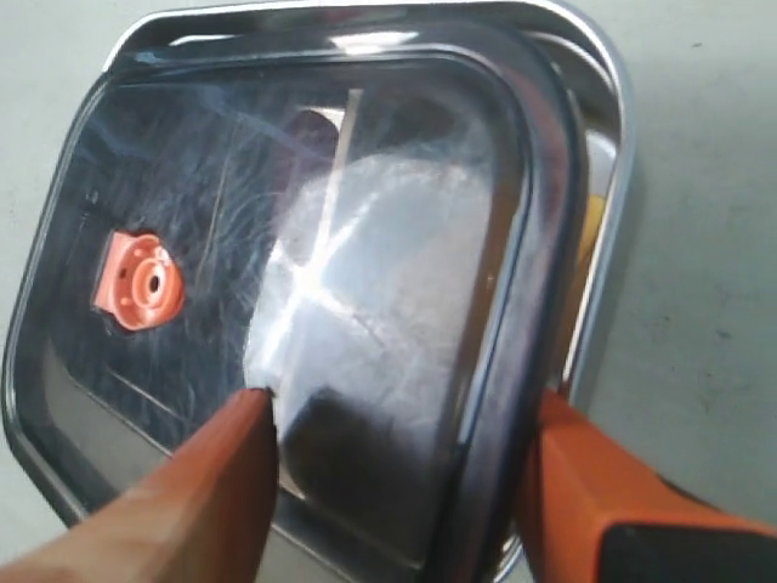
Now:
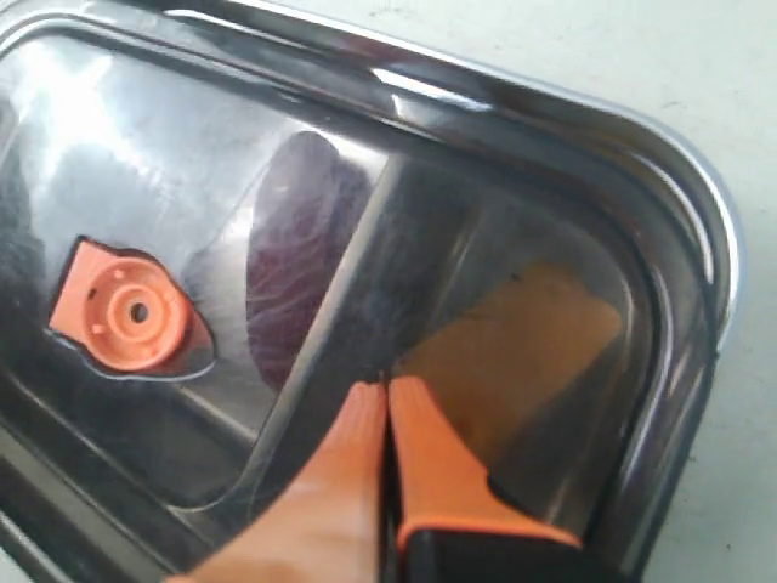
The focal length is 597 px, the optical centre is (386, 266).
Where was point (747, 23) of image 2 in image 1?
out of view
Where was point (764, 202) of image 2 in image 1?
[746, 48]
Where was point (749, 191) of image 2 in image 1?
[729, 42]
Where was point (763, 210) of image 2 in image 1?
[747, 57]
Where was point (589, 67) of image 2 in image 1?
out of view
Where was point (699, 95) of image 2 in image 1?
out of view
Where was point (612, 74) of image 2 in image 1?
out of view
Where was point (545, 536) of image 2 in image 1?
on the gripper
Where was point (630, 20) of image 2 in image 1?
out of view
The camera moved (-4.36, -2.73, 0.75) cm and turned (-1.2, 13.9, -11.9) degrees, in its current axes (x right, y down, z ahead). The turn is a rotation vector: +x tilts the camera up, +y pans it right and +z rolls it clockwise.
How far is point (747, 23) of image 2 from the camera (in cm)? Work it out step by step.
Same point in image 1: out of view, so can't triangulate
Depth by eye ≈ 18.5 cm
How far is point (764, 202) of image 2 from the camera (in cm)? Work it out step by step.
Same point in image 1: (746, 48)
Lens distortion: small
Without the rotation = (746, 48) rotated by (1.2, -13.9, 11.9) degrees = (606, 116)
Shift in x = 606 - 764 = -158 px
Pixels from centre = 606 - 386 = 220 px
Depth = (focal length · move right - pixels from centre · move ahead) / shift = (597 · (-4.36) - 220 · 0.75) / (-158) = (-2602.92 - 165) / (-158) = -2767.92 / (-158) = 17.5 cm
